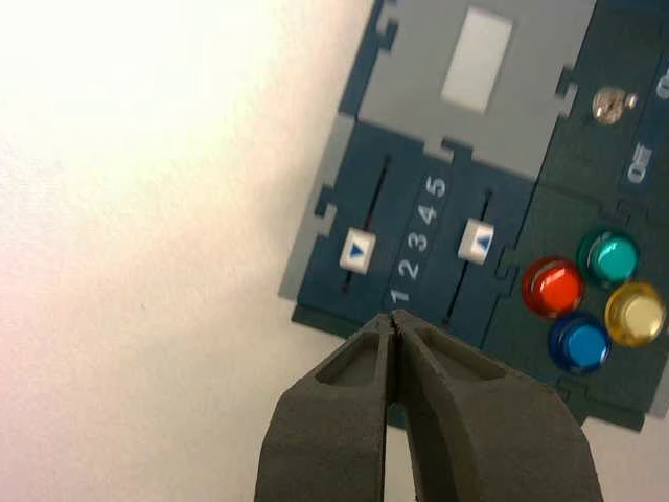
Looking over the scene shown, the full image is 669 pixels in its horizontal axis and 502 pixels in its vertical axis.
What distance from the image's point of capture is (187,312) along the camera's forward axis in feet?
1.064

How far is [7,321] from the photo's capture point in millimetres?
329

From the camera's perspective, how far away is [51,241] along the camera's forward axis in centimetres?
32.7

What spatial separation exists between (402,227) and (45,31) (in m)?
0.289

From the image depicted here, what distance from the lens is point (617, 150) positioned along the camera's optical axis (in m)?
0.231

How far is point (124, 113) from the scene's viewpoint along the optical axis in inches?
12.75

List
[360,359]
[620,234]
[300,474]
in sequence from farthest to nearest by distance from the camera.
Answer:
[620,234]
[360,359]
[300,474]

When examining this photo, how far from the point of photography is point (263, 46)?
32.0 cm

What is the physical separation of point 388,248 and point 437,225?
2.8 centimetres

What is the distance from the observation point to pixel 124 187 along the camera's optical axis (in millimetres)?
324

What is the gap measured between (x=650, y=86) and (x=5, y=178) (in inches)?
16.14

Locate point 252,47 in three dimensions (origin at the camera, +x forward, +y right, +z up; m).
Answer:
(0.320, -0.057, 0.142)

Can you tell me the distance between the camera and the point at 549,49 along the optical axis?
0.231 meters

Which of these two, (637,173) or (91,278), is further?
(91,278)

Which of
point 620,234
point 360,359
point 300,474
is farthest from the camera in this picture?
point 620,234

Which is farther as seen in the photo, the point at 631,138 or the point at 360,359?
the point at 631,138

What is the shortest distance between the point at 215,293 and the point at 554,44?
0.850ft

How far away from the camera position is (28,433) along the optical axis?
0.329 metres

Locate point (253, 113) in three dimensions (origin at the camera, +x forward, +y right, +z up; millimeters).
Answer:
(321, -56, 96)

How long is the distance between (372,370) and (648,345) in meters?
0.210

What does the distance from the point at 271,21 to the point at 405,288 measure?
215 mm

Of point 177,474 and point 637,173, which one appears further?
point 177,474

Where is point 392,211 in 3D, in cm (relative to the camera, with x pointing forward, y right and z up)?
(23.5, 3.1, 2.0)
